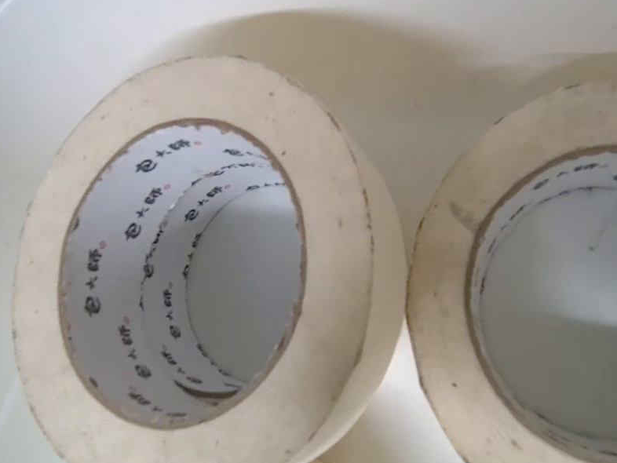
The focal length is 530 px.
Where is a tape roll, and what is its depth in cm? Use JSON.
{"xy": [202, 384], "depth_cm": 18.7}
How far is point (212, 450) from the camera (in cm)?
13.3
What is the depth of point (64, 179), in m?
0.17
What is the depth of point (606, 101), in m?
0.15
